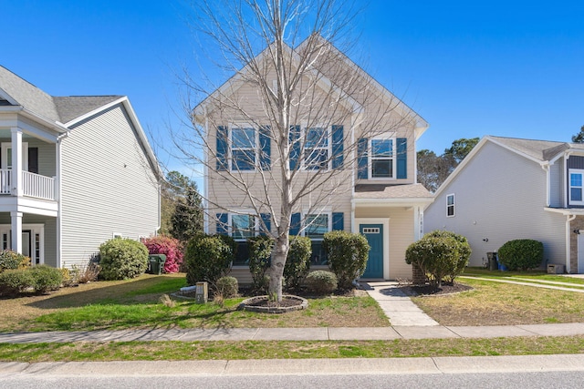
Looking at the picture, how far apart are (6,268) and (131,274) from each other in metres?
5.52

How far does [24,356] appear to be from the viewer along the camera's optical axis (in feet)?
21.6

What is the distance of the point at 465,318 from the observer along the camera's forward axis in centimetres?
911

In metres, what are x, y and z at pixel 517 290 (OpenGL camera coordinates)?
(7.25, -3.08, -13.12)

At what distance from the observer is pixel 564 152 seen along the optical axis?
19.6 metres

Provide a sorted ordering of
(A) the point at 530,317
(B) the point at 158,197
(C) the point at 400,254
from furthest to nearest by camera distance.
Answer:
(B) the point at 158,197 → (C) the point at 400,254 → (A) the point at 530,317

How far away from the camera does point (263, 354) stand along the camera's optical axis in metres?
6.57

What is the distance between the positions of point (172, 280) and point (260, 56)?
33.7 ft

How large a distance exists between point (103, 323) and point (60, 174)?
987cm

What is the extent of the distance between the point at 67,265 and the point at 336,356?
1402 centimetres

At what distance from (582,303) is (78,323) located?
12292mm

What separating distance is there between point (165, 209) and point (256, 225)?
69.6ft

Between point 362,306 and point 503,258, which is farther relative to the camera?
point 503,258

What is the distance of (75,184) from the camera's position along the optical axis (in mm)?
17375

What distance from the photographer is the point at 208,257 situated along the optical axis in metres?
11.9

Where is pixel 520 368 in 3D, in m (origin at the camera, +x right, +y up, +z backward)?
(3.36, -2.56, -6.00)

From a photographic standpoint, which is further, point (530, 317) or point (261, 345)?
point (530, 317)

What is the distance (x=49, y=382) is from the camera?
18.5 ft

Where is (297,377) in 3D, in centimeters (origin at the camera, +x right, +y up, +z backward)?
(7, -256, -571)

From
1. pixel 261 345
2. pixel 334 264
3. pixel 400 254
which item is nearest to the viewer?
pixel 261 345

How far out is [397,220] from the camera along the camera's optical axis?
15250 mm

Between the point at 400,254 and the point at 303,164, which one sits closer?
the point at 303,164

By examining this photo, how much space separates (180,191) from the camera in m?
10.9
